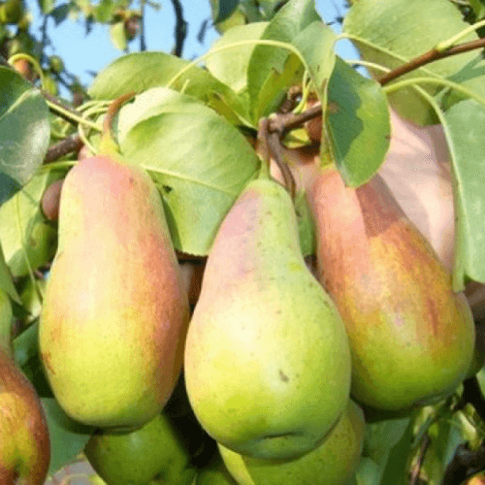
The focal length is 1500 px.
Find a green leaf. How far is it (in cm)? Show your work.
Position in the image: (190, 167)
Endpoints: (149, 93), (210, 246)
Size in the image = √((210 - 149)² + (246 - 93)²) = 165 px
True size ≈ 7.0 cm
Depth = focal length · true size / size in the image = 1500 · 7.0 / 165 = 63.6 cm
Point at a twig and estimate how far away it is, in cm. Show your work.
Position in the image: (293, 119)
Endpoints: (269, 129), (321, 109)
Size in the image = √((321 - 269)² + (129 - 109)²) = 56 px
True size ≈ 2.5 cm
Depth = focal length · true size / size in the image = 1500 · 2.5 / 56 = 67.0 cm
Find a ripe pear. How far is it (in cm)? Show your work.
Position in the image: (264, 336)
Endpoints: (252, 180), (274, 458)
Size in the image = √((274 - 252)² + (458 - 180)²) = 279 px
True size ≈ 10.4 cm
Depth = focal length · true size / size in the image = 1500 · 10.4 / 279 = 55.9 cm
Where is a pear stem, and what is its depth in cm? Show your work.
Position in the image: (275, 153)
Endpoints: (261, 120), (294, 198)
Size in the image = √((294 - 261)² + (198 - 120)²) = 85 px
True size ≈ 3.7 cm
Depth = focal length · true size / size in the image = 1500 · 3.7 / 85 = 65.3 cm
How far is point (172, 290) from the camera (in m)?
0.59
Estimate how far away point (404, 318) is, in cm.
58.9
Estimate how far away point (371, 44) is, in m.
0.69
